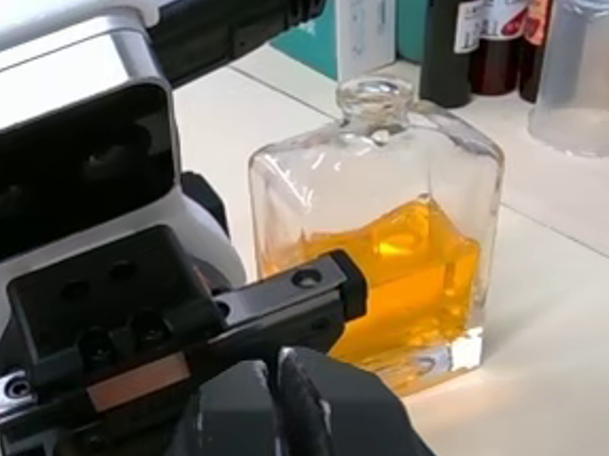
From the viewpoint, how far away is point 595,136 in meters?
0.56

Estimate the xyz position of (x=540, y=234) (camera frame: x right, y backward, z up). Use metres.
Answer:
(0.132, -0.499, -0.005)

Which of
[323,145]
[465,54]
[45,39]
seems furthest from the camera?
[465,54]

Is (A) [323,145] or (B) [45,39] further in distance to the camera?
(A) [323,145]

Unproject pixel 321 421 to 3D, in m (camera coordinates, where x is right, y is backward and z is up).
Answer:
(0.001, -0.075, -0.017)

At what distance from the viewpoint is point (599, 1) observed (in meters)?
0.53

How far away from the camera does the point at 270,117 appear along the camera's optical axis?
64.0 centimetres

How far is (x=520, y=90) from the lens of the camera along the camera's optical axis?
634 millimetres

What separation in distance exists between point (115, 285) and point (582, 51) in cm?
44.8

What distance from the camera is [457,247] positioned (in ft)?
1.17

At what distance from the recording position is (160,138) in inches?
5.59

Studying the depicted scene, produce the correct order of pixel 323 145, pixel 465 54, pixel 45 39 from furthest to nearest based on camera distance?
pixel 465 54
pixel 323 145
pixel 45 39

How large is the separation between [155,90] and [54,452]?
6.2cm

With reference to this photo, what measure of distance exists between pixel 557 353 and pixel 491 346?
3.0 centimetres

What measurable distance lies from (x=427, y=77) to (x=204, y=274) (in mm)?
477

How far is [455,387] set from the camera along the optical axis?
0.39m

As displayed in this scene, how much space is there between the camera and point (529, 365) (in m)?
0.40

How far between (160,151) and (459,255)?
0.23 metres

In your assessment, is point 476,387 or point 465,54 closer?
point 476,387

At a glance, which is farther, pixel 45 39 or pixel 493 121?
pixel 493 121

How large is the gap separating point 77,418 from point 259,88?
56.5cm

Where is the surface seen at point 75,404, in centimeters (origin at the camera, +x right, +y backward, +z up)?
(-3.9, -13.9, -3.0)

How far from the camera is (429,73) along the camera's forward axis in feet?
2.03
